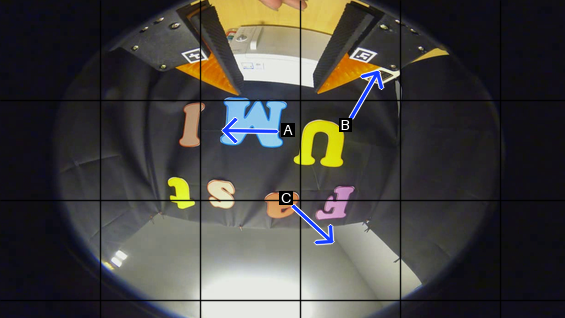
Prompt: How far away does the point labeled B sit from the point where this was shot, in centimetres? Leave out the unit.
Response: 43.7

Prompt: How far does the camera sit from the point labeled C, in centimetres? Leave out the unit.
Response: 198.6

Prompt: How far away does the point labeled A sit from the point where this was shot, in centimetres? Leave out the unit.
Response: 72.9

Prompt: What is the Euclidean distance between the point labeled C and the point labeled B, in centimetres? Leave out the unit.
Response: 250.8

